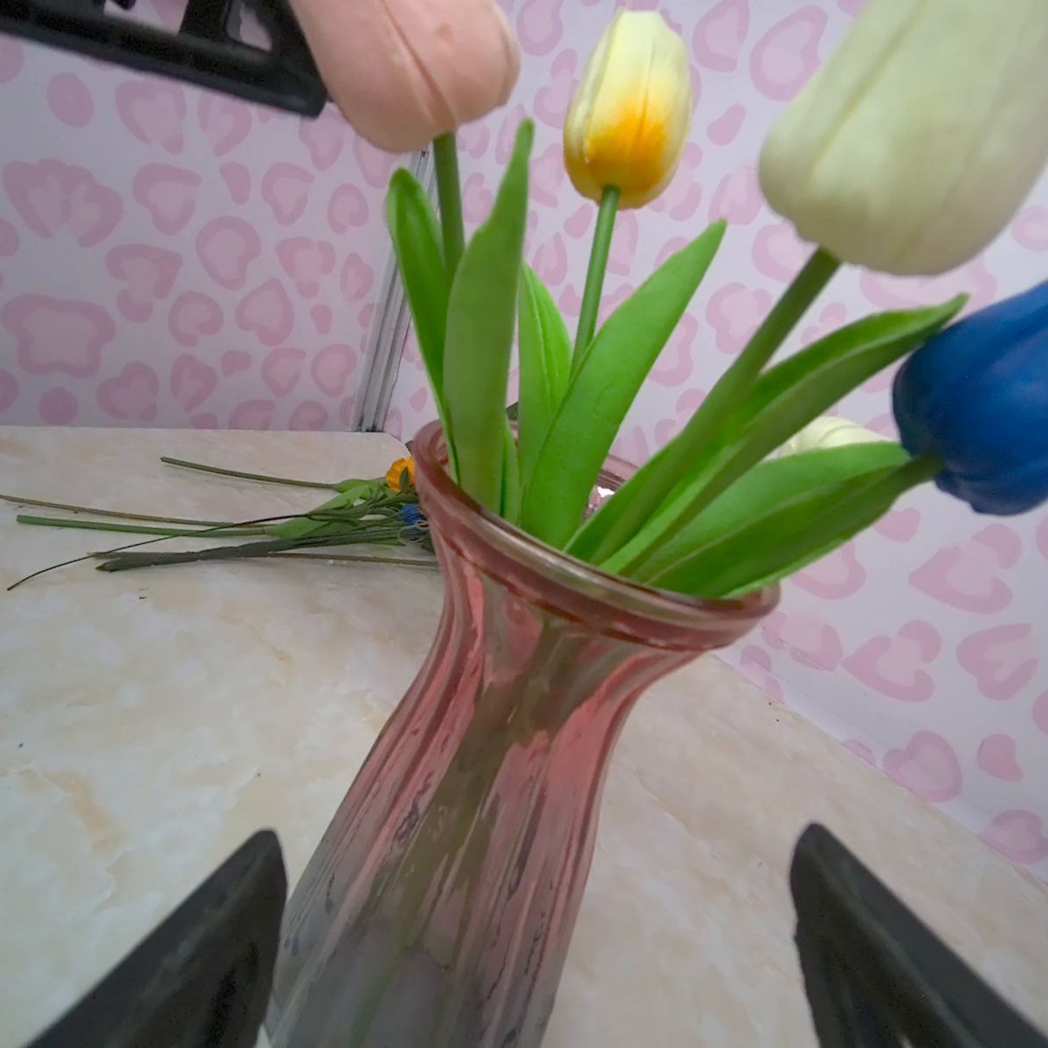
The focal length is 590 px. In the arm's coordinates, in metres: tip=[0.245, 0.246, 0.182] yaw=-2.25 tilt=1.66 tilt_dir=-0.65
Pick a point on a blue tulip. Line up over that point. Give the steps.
Blue tulip: pixel (1043, 380)
Going straight down, the gripper lands: below the image
Error right in the image ≈ 0.056 m
Error up in the image ≈ 0.023 m
Image right, in the arm's axes = (cos(yaw), sin(yaw)) = (cos(-2.25), sin(-2.25)) = (-0.628, -0.778)
Image up, in the arm's axes = (-sin(yaw), cos(yaw)) = (0.778, -0.628)
Move = error right × image right + error up × image up = 0.056 × (-0.628, -0.778) + 0.023 × (0.778, -0.628) = (-0.017, -0.058) m
Target = tip + move = (0.245, 0.246) + (-0.017, -0.058) = (0.228, 0.188) m
Length of the move = √((-0.017)² + (-0.058)²) = 0.060 m
Lined up before the move (within 0.02 m)? 0.060 ≥ 0.02, so no
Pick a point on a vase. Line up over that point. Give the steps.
Vase: pixel (431, 911)
Going straight down, the gripper lands: below the image
Error right in the image ≈ -0.004 m
Error up in the image ≈ 0.044 m
Image right, in the arm's axes = (cos(yaw), sin(yaw)) = (cos(-2.25), sin(-2.25)) = (-0.628, -0.778)
Image up, in the arm's axes = (-sin(yaw), cos(yaw)) = (0.778, -0.628)
Move = error right × image right + error up × image up = -0.004 × (-0.628, -0.778) + 0.044 × (0.778, -0.628) = (0.037, -0.025) m
Target = tip + move = (0.245, 0.246) + (0.037, -0.025) = (0.282, 0.221) m
Length of the move = √(0.037² + (-0.025)²) = 0.045 m
Lined up before the move (within 0.02 m)? 0.045 ≥ 0.02, so no
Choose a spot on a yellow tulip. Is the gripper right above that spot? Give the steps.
Yellow tulip: pixel (630, 111)
Going straight down, the gripper lands: below the image
Error right in the image ≈ -0.011 m
Error up in the image ≈ 0.111 m
Image right, in the arm's axes = (cos(yaw), sin(yaw)) = (cos(-2.25), sin(-2.25)) = (-0.628, -0.778)
Image up, in the arm's axes = (-sin(yaw), cos(yaw)) = (0.778, -0.628)
Move = error right × image right + error up × image up = -0.011 × (-0.628, -0.778) + 0.111 × (0.778, -0.628) = (0.093, -0.061) m
Target = tip + move = (0.245, 0.246) + (0.093, -0.061) = (0.338, 0.185) m
Length of the move = √(0.093² + (-0.061)²) = 0.111 m
Lined up (within 0.02 m)? 0.111 ≥ 0.02, so no
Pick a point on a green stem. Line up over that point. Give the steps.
Green stem: pixel (612, 194)
Going straight down, the gripper lands: below the image
Error right in the image ≈ -0.009 m
Error up in the image ≈ 0.113 m
Image right, in the arm's axes = (cos(yaw), sin(yaw)) = (cos(-2.25), sin(-2.25)) = (-0.628, -0.778)
Image up, in the arm's axes = (-sin(yaw), cos(yaw)) = (0.778, -0.628)
Move = error right × image right + error up × image up = -0.009 × (-0.628, -0.778) + 0.113 × (0.778, -0.628) = (0.094, -0.064) m
Target = tip + move = (0.245, 0.246) + (0.094, -0.064) = (0.339, 0.182) m
Length of the move = √(0.094² + (-0.064)²) = 0.114 m
Lined up before the move (within 0.02 m)? 0.114 ≥ 0.02, so no
